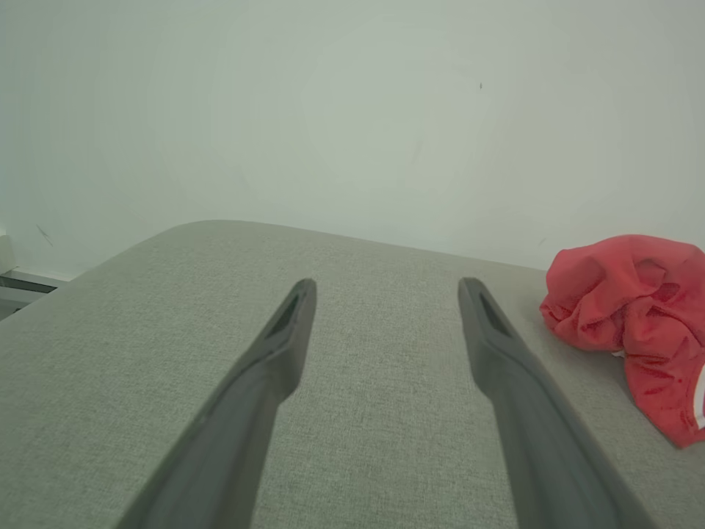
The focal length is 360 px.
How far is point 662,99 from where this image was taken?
54.5cm

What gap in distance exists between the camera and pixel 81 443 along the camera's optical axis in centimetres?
21.3

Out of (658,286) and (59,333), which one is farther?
(59,333)

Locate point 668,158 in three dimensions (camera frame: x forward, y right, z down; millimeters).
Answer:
(573, 563, -192)

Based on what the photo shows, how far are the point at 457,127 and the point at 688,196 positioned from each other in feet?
1.48

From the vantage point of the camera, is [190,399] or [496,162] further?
[496,162]

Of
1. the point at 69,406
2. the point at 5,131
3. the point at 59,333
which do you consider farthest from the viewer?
the point at 5,131

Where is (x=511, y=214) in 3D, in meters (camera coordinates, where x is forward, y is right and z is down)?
(0.653, 0.304, -0.096)

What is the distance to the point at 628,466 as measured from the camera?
0.21m

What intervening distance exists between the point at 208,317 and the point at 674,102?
77.8 centimetres

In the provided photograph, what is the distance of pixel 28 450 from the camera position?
8.20 inches

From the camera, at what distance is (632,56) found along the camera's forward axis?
20.99 inches

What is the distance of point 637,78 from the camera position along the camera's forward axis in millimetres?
541

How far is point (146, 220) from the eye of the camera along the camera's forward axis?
2.510 feet

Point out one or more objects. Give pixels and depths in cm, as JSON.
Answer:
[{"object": "garment", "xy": [638, 309], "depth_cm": 24.8}]

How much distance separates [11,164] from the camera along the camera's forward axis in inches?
29.88

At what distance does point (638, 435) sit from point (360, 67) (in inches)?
24.60

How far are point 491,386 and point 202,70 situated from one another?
2.407 feet
